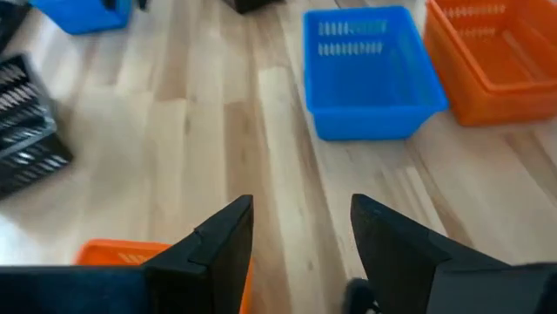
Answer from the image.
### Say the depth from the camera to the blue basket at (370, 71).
approx. 32.8 cm

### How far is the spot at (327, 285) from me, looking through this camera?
approx. 20.7 cm

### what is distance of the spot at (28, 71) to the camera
approx. 28.6 cm

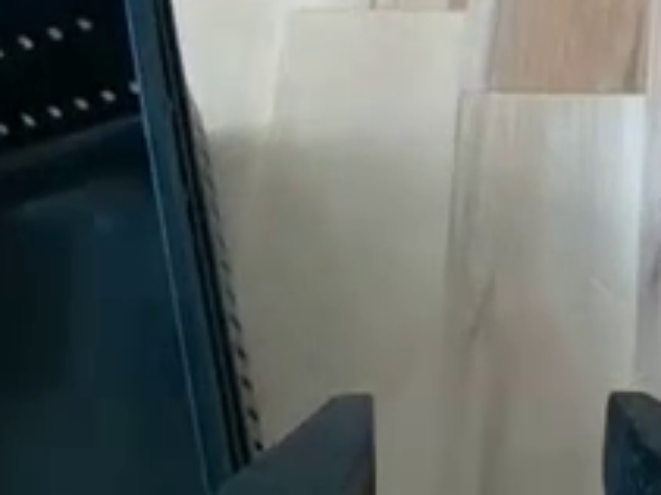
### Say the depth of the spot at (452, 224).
approx. 23.2 cm

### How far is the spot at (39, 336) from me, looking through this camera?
approx. 24.5 cm

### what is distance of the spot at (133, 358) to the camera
approx. 23.8 cm

